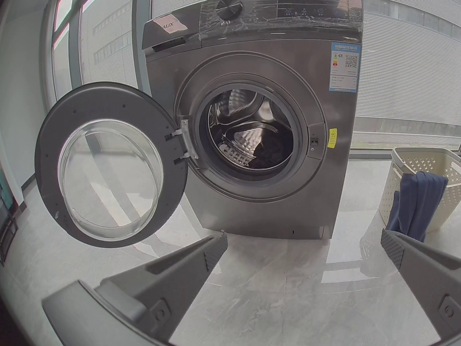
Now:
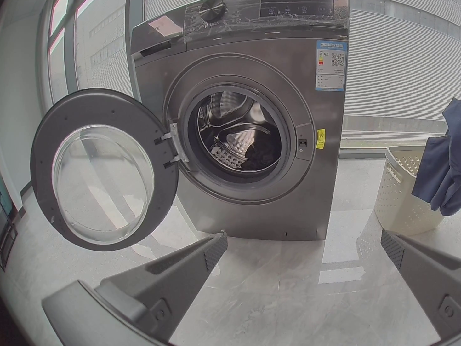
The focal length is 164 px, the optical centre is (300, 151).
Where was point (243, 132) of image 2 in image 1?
[250, 131]
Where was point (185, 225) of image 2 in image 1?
[188, 223]
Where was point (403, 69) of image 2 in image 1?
[408, 72]
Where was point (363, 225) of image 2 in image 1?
[367, 225]
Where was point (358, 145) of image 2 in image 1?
[362, 146]
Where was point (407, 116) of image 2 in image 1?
[411, 118]
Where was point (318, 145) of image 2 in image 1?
[329, 144]
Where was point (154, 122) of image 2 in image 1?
[165, 118]
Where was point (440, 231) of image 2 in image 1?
[443, 232]
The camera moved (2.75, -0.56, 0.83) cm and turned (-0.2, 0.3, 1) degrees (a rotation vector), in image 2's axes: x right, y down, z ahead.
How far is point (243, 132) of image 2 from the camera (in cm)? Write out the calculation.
Same point in image 1: (250, 131)
Lens distortion: small
Corrected for the turn = (250, 131) rotated by (0.2, -0.3, -1) degrees = (249, 131)
Shift in x = 249 - 243 = 6 px, too small to triangulate
Depth by eye ≈ 61.2 cm
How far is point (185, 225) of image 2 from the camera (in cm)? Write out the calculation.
Same point in image 1: (188, 223)
Lens distortion: too large to triangulate
Depth by eye ≈ 67.5 cm
